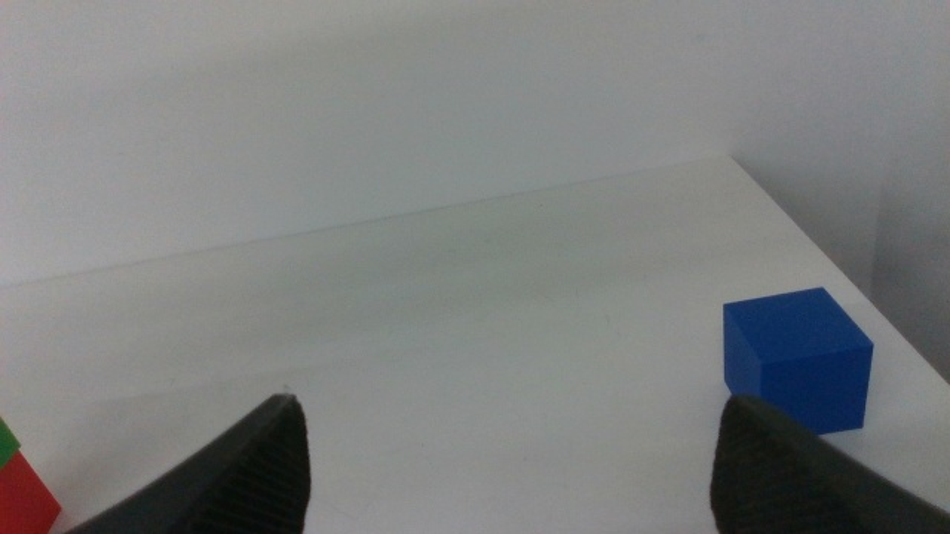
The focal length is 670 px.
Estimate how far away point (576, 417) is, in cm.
36.7
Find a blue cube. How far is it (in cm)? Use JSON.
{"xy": [799, 347], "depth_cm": 29.4}
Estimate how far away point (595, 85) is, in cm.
59.3
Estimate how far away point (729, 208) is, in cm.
54.2
